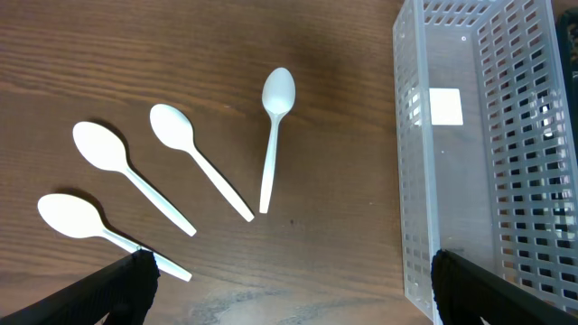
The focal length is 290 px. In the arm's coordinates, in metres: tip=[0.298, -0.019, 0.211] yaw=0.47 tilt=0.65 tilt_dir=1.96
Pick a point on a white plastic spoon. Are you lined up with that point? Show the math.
White plastic spoon: at (169, 122)
Where the gripper would land if it went straight down: (276, 235)
Gap right in the picture ≈ -0.121 m
Gap up in the picture ≈ 0.121 m
Picture right, in the arm's axes = (cos(yaw), sin(yaw)) = (cos(0.47), sin(0.47)) = (0.892, 0.453)
Picture up, in the arm's axes = (-sin(yaw), cos(yaw)) = (-0.453, 0.892)
Move = gap right * picture right + gap up * picture up = -0.121 * (0.892, 0.453) + 0.121 * (-0.453, 0.892) = (-0.163, 0.053) m
Goal = tip + move = (0.298, -0.019) + (-0.163, 0.053) = (0.135, 0.034) m
Length of the move = sqrt((-0.163)^2 + 0.053^2) = 0.171 m
Lined up (within 0.02 m)? 0.171 >= 0.02, so no
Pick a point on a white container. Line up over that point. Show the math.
White container: at (489, 171)
Where the gripper would land if it went straight down: (276, 235)
Gap right in the picture ≈ 0.241 m
Gap up in the picture ≈ 0.072 m
Picture right, in the arm's axes = (cos(yaw), sin(yaw)) = (cos(0.47), sin(0.47)) = (0.892, 0.453)
Picture up, in the arm's axes = (-sin(yaw), cos(yaw)) = (-0.453, 0.892)
Move = gap right * picture right + gap up * picture up = 0.241 * (0.892, 0.453) + 0.072 * (-0.453, 0.892) = (0.182, 0.173) m
Goal = tip + move = (0.298, -0.019) + (0.182, 0.173) = (0.480, 0.154) m
Length of the move = sqrt(0.182^2 + 0.173^2) = 0.251 m
Lined up already (within 0.02 m)? 0.251 >= 0.02, so no
